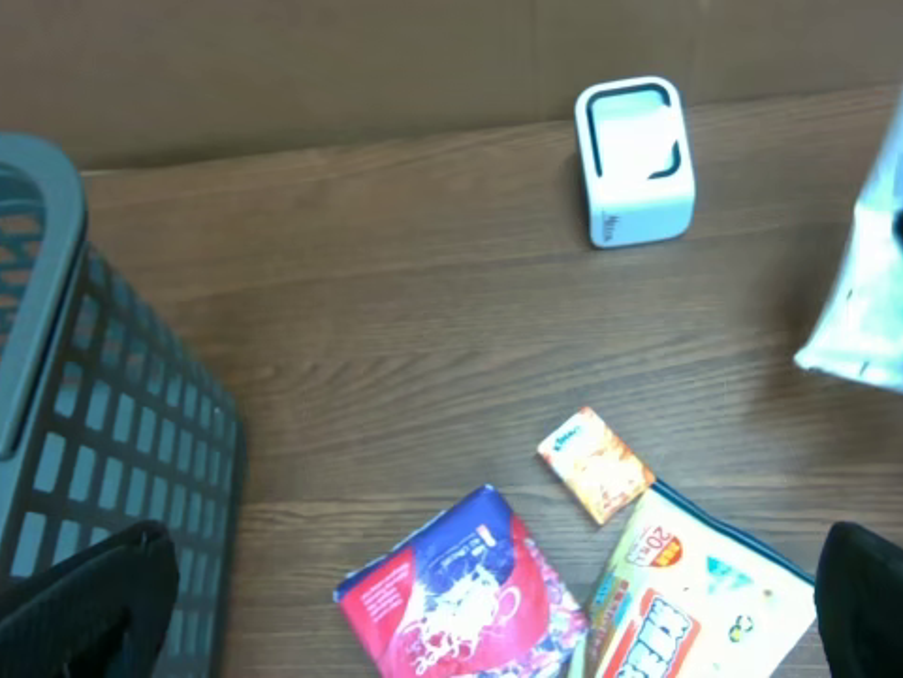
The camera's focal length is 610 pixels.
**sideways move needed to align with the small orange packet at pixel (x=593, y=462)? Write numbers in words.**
Eight centimetres to the right.

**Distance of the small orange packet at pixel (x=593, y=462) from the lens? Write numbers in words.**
Forty-six centimetres.

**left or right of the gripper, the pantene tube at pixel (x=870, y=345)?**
Right.

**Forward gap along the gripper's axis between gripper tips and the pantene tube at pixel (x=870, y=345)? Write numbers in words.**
Twenty-six centimetres.

